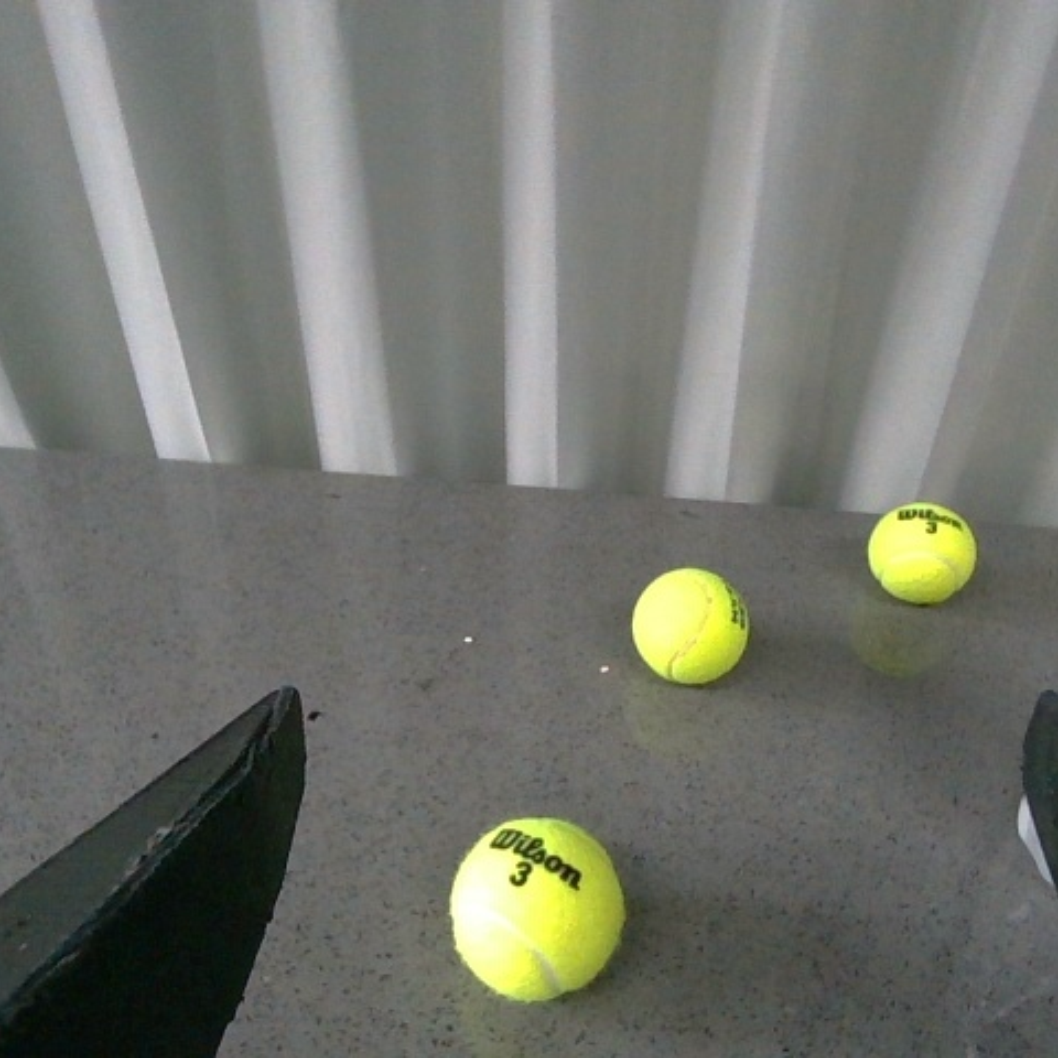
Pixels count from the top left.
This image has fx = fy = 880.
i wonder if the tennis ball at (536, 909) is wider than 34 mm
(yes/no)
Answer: Yes.
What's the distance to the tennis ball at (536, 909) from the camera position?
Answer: 32.7 cm.
